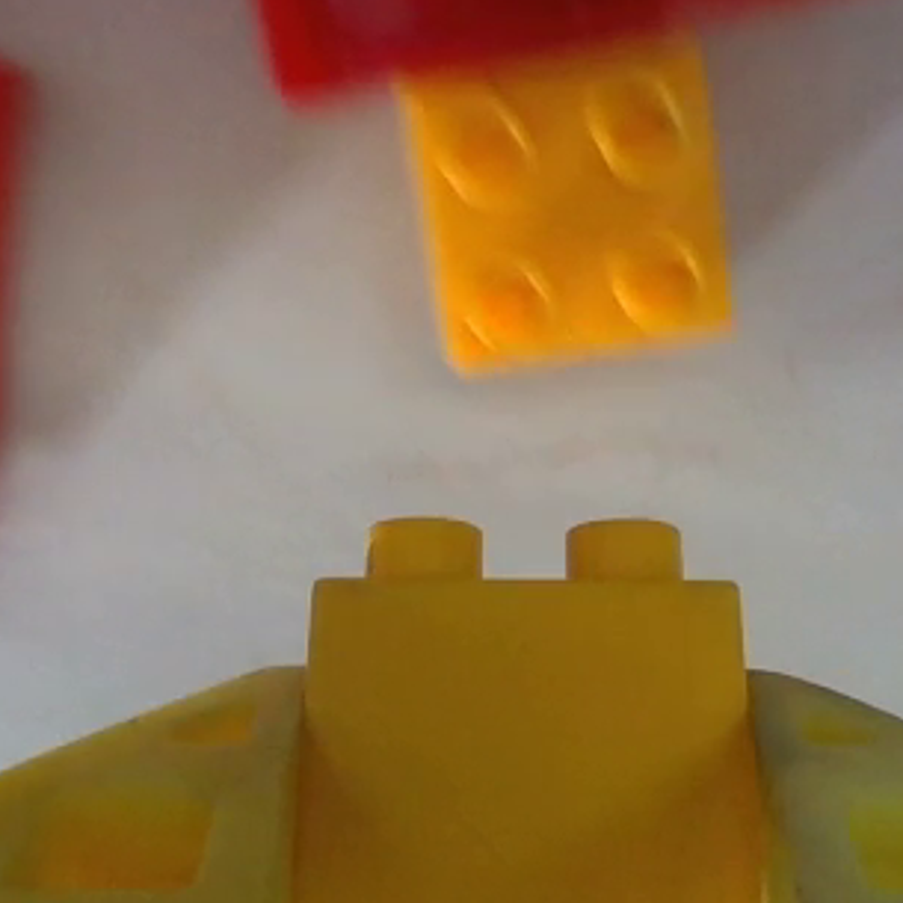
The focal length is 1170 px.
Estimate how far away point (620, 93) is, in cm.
12.0
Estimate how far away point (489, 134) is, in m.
0.121
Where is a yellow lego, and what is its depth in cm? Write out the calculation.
Position in the image: (566, 170)
Endpoints: (548, 56), (594, 352)
Size in the image = sqrt((594 - 548)^2 + (352 - 56)^2) = 300 px
True size: about 3.2 cm
Distance = focal length * true size / size in the image = 1170 * 3.2 / 300 = 12.5 cm
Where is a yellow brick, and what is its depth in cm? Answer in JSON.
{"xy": [528, 794], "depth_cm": 8.3}
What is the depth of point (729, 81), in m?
0.140
